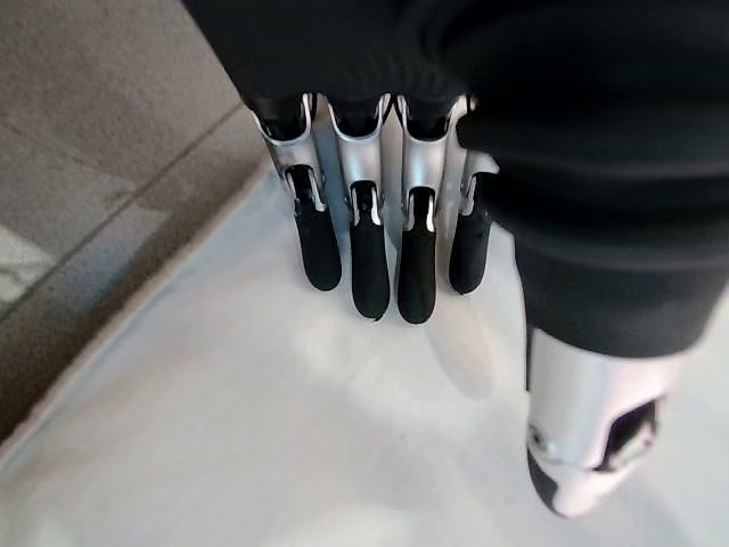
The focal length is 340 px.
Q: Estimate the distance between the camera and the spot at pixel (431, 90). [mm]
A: 63
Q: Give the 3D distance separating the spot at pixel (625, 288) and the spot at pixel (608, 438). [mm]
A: 47
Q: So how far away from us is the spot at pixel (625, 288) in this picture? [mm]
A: 48
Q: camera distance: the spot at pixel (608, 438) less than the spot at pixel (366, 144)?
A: yes
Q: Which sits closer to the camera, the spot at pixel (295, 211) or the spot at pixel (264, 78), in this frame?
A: spot at pixel (264, 78)
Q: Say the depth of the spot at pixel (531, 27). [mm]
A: 40
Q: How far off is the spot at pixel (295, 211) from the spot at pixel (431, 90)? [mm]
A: 94
